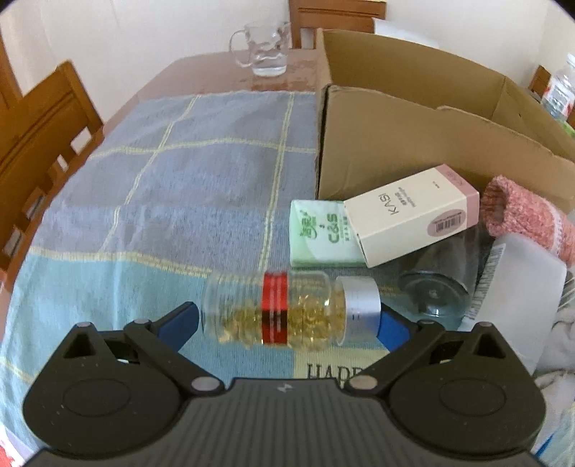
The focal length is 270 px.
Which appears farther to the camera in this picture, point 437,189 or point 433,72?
point 433,72

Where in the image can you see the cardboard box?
(413, 144)

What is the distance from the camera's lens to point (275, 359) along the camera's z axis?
6.04 inches

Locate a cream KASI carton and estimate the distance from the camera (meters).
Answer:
(406, 216), 0.135 meters

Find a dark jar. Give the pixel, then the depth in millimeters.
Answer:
(435,295), 145 millimeters

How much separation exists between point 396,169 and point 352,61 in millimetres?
213

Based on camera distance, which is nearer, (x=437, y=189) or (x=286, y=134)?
(x=437, y=189)

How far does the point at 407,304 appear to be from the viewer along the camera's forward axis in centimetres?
16.9

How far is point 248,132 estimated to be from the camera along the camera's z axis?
0.282m

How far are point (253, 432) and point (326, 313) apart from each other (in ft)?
0.253

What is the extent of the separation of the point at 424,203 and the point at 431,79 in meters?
0.275

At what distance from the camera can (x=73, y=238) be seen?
0.204m

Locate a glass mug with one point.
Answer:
(266, 47)

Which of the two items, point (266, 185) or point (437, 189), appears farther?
point (266, 185)

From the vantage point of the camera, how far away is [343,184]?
0.190 metres

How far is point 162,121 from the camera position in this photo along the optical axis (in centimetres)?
31.5

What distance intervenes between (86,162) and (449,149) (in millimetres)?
399

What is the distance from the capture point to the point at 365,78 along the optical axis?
297 millimetres

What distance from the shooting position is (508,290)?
114mm

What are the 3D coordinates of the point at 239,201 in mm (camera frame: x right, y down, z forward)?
(-37, -34, 220)

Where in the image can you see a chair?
[40,126]

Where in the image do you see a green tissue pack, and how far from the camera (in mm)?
(320,230), 180 mm

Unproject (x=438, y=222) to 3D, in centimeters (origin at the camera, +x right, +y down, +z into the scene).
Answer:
(8.7, -1.1, 13.3)
